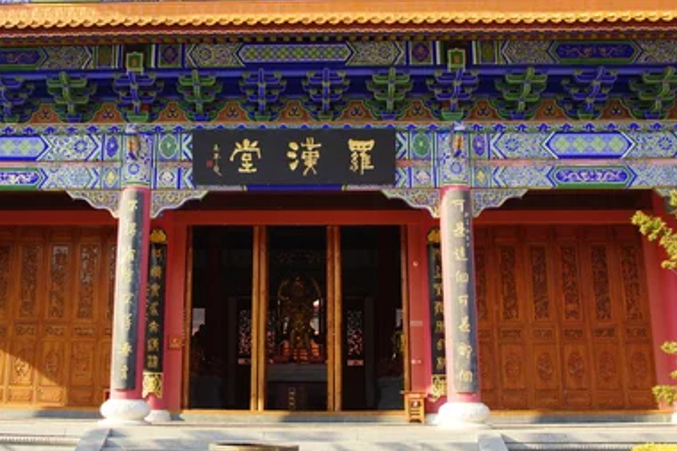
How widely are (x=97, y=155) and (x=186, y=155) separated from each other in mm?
1186

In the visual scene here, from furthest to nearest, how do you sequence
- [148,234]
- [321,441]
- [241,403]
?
[241,403]
[148,234]
[321,441]

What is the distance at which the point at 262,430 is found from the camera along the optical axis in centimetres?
908

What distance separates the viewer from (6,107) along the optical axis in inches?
394

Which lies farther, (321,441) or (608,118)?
(608,118)

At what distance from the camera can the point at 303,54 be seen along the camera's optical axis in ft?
32.7

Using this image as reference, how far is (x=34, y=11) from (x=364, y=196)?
591 cm

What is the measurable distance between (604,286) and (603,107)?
9.45 feet

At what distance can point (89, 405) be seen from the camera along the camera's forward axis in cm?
1126

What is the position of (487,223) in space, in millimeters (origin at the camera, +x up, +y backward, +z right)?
(35, -11989, 2213)

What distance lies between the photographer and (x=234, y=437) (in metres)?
8.66

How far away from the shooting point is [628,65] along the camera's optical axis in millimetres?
10152

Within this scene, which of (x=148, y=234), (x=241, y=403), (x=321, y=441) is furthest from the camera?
(x=241, y=403)

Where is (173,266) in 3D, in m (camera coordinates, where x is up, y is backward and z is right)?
(-0.61, -11.45, -2.44)

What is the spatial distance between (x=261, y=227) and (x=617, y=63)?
539 centimetres

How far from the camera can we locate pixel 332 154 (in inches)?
400

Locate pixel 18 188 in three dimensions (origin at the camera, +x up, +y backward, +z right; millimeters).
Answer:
(488, -9974, -4202)

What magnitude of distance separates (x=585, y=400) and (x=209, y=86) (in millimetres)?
6948

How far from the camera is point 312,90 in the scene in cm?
1012

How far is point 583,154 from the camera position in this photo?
10.4 m

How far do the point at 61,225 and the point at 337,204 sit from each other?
4.24 m

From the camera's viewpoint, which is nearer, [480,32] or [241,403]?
[480,32]

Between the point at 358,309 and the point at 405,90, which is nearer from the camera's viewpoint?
the point at 405,90
